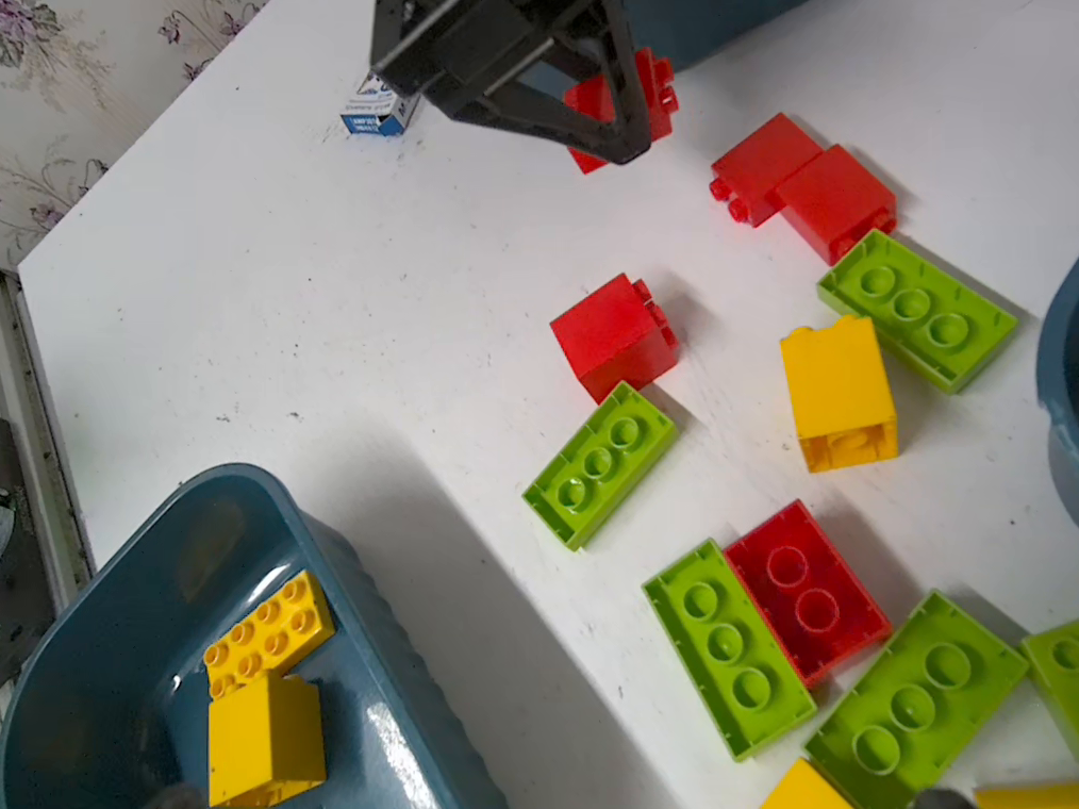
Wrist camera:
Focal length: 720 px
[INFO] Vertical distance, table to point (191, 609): 2 cm
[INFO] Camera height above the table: 27 cm
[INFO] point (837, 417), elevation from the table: 3 cm
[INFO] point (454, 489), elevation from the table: 0 cm
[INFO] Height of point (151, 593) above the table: 4 cm
